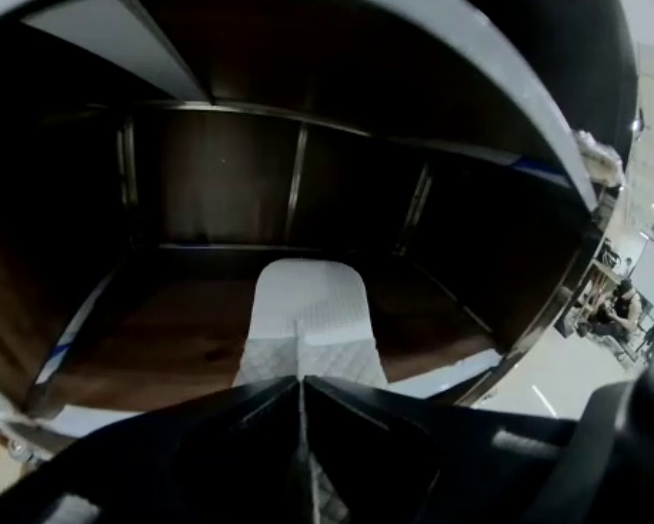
the depth at the surface at 276,163, in inches?
It's 17.4 in away.
The surface at 154,349 or the surface at 216,143, farther from camera?
The surface at 216,143 is farther.
Does the surface at 184,394 or the surface at 142,347 sit farther from the camera?
the surface at 142,347
depth from camera for the surface at 196,204
[inches]
I'd say 16.5 in.
How far away from the viewer does the surface at 431,326 sit, in inches?
14.8 in or so.
